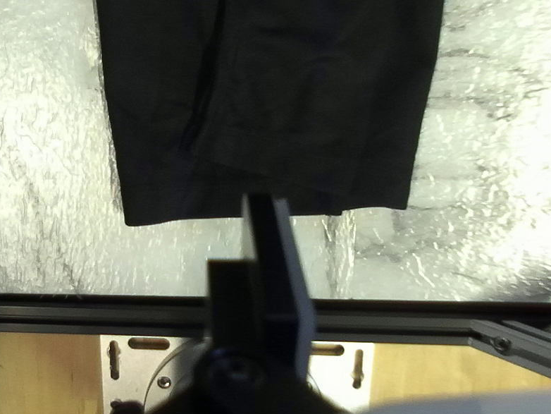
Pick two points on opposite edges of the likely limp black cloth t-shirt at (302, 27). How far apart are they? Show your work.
Physical size ≈ 19.7 cm
Opposite edges: (99, 27), (439, 27)
Size in pixels = 439 − 99 = 340 px
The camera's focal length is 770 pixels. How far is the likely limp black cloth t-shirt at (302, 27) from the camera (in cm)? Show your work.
Distance from the camera = focal length × physical size ÷ size in pixels = 770 × 19.7 ÷ 340 = 44.6 cm
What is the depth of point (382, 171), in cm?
47.1
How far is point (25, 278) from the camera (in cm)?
52.4
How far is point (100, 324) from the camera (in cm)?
51.9
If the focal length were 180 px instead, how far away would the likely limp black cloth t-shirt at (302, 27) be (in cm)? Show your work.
Distance from the camera = focal length × physical size ÷ size in pixels = 180 × 19.7 ÷ 340 = 10.4 cm
